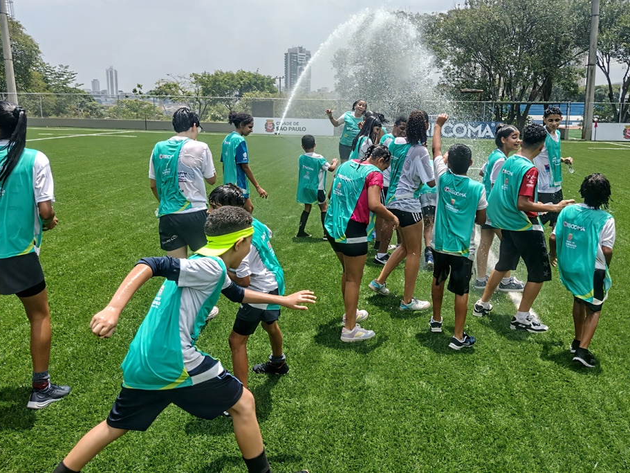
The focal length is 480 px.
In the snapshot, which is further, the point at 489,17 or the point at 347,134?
the point at 489,17

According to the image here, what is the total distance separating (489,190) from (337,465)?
3986 mm

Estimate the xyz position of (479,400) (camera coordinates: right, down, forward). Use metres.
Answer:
(1.30, 1.29, 3.81)

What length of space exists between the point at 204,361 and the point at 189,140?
294cm

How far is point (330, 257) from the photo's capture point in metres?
7.58

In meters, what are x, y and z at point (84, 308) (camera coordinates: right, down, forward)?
(-2.61, 0.81, 5.41)

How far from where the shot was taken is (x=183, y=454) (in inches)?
124

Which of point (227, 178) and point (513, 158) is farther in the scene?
point (227, 178)

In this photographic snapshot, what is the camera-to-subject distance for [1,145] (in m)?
3.32

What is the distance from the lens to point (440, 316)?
4.94 m

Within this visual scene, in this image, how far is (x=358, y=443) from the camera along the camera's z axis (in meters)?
3.31

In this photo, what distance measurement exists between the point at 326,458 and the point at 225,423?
32.2 inches

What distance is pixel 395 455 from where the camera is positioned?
3192 millimetres

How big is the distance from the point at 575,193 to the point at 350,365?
1049 centimetres

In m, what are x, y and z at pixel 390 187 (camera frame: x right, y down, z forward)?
(0.91, -0.59, 5.80)

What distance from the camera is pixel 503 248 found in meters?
5.20

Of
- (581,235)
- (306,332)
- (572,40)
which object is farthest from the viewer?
(572,40)

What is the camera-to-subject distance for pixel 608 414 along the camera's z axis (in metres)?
3.64

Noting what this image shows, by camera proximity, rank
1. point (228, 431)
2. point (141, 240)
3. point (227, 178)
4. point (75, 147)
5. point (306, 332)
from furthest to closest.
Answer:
point (75, 147) → point (141, 240) → point (227, 178) → point (306, 332) → point (228, 431)

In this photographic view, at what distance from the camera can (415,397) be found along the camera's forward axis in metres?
3.84

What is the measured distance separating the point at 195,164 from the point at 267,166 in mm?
13708

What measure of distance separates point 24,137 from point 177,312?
2.08 meters

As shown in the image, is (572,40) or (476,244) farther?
(572,40)
